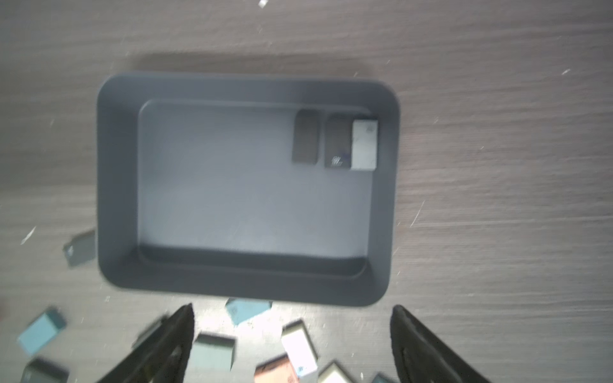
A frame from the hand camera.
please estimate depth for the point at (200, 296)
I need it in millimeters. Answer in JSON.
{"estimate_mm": 200}
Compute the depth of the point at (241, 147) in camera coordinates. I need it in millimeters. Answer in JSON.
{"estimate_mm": 229}
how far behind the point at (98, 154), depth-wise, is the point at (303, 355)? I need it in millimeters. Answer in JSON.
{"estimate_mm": 38}
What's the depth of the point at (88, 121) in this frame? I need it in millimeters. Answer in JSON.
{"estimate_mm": 241}
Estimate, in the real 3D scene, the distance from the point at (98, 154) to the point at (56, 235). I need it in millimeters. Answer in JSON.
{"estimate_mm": 140}
